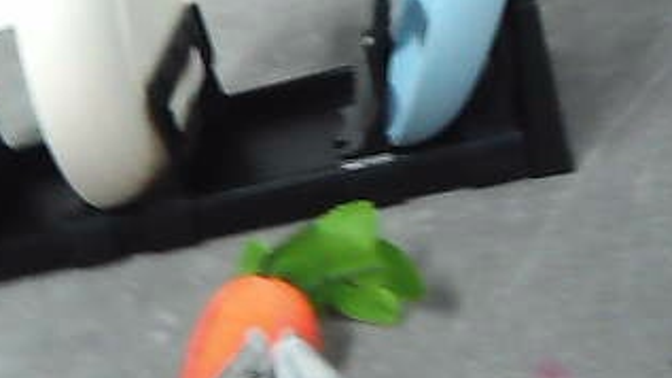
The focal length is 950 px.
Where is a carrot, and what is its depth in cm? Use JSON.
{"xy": [333, 266], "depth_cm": 36.4}
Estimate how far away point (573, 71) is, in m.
0.457
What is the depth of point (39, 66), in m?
0.351
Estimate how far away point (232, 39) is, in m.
0.630
